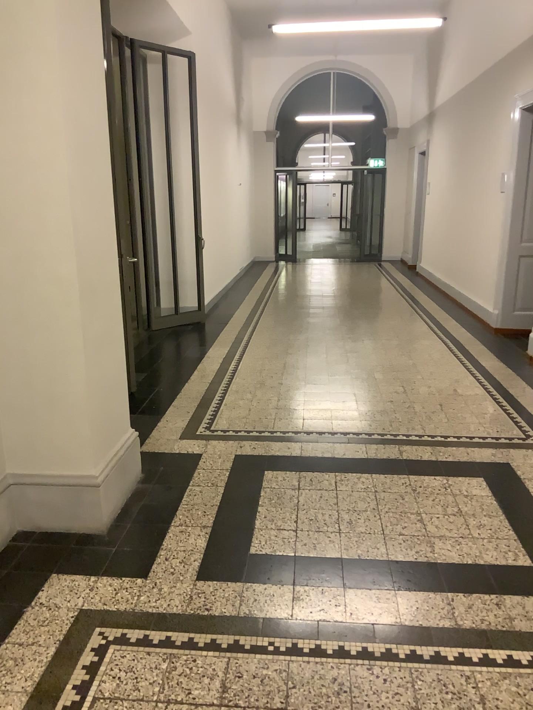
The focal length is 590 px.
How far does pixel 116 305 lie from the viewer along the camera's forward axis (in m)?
2.94

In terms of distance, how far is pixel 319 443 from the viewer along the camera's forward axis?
147 inches

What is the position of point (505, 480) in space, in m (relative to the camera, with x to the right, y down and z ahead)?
(1.30, 0.72, 3.20)

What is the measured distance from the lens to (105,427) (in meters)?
2.94

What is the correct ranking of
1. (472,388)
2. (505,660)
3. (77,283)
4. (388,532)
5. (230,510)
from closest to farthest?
(505,660), (77,283), (388,532), (230,510), (472,388)

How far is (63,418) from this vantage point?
8.79ft

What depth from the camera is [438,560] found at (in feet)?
8.27

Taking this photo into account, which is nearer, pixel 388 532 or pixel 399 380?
pixel 388 532

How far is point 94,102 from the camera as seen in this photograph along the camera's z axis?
2660 mm

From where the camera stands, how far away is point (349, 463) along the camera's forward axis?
3463 millimetres

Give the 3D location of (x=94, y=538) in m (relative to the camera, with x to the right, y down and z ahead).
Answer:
(-0.78, 0.88, 2.70)

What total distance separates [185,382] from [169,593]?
263cm

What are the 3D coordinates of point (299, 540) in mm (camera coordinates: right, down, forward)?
(157, 880, 2678)

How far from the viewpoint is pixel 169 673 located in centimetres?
193

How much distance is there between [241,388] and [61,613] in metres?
2.67

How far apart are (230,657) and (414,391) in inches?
119

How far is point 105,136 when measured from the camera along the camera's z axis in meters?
2.83

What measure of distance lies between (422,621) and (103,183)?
7.53ft

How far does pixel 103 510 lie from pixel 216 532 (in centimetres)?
55

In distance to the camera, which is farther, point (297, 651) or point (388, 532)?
point (388, 532)

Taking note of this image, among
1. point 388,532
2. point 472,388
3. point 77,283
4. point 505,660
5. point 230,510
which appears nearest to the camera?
point 505,660

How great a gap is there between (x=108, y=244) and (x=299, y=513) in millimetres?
1611
